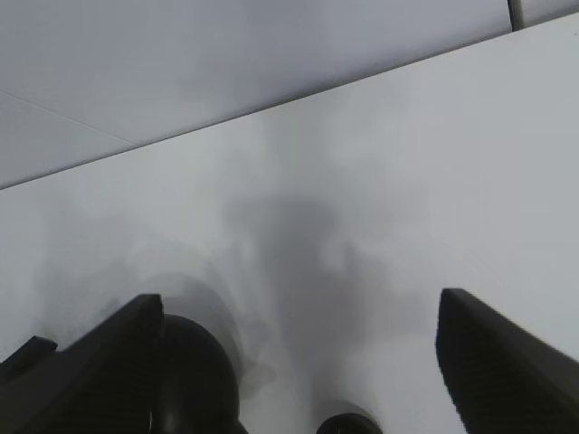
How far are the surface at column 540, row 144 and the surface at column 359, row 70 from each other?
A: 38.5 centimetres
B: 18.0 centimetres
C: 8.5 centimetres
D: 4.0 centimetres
B: 18.0 centimetres
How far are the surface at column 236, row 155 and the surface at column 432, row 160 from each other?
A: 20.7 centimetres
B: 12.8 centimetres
A: 20.7 centimetres
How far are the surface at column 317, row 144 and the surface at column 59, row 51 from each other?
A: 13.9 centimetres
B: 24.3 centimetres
B: 24.3 centimetres
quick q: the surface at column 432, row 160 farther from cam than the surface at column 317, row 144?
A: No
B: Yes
A: No
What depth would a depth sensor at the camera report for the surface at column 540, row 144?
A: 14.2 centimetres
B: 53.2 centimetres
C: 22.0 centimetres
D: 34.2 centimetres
D: 34.2 centimetres
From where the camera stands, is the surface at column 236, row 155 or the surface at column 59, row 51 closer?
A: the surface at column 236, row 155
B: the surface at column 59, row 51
B: the surface at column 59, row 51
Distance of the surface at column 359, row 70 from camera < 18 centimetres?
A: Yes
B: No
B: No
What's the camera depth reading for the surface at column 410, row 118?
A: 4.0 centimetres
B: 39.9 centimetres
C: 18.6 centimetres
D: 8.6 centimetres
B: 39.9 centimetres
